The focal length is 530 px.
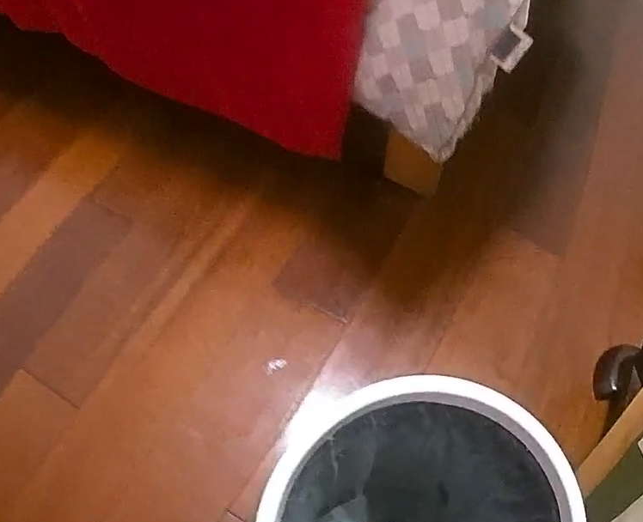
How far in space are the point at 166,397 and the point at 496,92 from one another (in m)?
0.88

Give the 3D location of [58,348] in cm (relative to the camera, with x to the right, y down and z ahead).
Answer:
(-36.8, 11.1, 66.6)

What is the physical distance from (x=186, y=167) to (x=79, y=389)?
0.41 m

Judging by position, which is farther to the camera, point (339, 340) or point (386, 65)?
point (339, 340)

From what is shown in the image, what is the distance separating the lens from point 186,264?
2.459 ft

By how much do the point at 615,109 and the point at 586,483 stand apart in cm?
93.7

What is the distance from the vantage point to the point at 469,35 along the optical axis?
1.719 feet

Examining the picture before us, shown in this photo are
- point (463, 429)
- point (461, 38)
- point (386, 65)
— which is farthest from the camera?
point (386, 65)

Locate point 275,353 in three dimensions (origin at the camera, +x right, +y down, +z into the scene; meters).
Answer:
(-0.060, 0.121, 0.679)

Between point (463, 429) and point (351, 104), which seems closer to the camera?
point (463, 429)

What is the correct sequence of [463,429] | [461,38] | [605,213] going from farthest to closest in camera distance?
[605,213] > [461,38] > [463,429]

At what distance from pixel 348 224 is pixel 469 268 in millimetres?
192

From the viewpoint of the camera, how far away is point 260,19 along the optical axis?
0.63 meters

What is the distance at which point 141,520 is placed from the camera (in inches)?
21.43

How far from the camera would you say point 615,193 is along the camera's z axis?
0.91 meters

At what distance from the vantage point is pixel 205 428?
0.62 m

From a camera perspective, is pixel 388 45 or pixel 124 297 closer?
pixel 388 45

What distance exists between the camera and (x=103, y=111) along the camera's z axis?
94.3cm

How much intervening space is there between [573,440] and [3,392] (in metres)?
0.80

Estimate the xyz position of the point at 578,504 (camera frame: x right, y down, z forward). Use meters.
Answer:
(0.199, 0.161, 0.327)

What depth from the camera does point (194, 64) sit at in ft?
2.43

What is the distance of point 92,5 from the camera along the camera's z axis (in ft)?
2.40

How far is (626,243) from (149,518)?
0.89m
